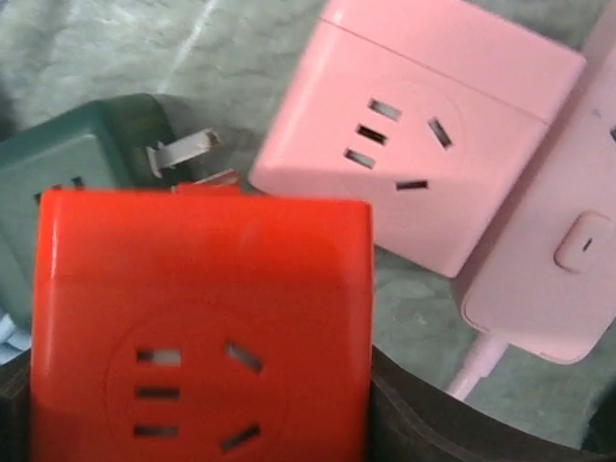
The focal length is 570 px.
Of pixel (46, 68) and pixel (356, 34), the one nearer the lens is pixel (356, 34).
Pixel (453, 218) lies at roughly 5.8 in from the camera.
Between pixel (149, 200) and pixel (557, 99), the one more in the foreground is pixel (149, 200).
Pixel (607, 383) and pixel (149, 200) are 7.7 in apart.
